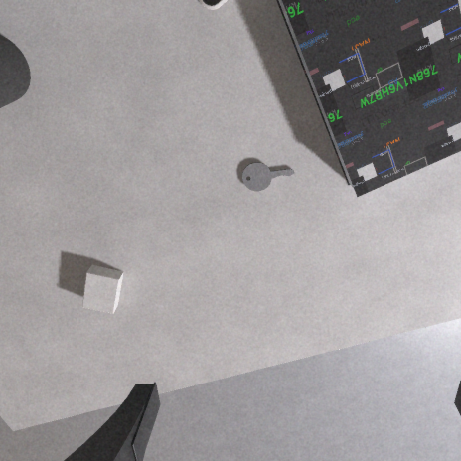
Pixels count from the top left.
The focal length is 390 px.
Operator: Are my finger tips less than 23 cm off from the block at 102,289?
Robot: No
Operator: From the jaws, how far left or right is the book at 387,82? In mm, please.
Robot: Right by 75 mm
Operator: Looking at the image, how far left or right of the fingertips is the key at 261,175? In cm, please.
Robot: Left by 2.6 cm
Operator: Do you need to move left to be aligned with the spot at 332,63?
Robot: No
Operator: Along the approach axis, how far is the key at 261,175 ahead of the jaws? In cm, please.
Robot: 24.8 cm
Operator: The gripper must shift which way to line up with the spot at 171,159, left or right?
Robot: Left
